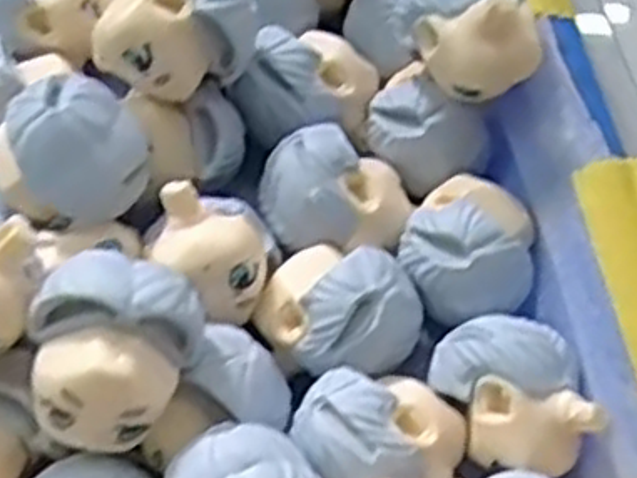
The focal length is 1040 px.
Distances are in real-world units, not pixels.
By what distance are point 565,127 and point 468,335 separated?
0.04 m

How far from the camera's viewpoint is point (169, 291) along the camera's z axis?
0.15m

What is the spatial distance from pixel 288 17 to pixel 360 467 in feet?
0.32

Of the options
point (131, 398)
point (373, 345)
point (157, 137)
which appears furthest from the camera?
point (157, 137)

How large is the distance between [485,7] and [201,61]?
0.161 ft

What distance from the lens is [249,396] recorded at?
0.16m

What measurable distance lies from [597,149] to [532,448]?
53 millimetres

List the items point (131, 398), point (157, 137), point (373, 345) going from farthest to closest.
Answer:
point (157, 137), point (373, 345), point (131, 398)

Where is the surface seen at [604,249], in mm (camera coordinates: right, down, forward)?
(46, 2, 167)

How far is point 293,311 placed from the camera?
0.17 meters

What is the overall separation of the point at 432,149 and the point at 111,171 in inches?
2.24

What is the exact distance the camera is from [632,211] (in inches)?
6.68

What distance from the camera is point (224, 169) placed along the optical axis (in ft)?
0.64

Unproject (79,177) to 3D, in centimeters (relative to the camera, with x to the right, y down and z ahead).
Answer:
(-3.8, -1.0, 17.0)

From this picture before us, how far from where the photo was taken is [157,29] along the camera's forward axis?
0.584ft

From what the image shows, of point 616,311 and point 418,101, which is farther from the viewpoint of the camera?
point 418,101

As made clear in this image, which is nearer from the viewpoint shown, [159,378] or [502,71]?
[159,378]

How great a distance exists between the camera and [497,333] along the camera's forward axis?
16.2 cm

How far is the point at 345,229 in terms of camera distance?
182mm

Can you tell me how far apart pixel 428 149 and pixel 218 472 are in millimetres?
74

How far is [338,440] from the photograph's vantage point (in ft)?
0.51

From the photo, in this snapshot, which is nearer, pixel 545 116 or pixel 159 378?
pixel 159 378

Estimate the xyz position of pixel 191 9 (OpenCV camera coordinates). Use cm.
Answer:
(-2.1, -3.8, 17.9)
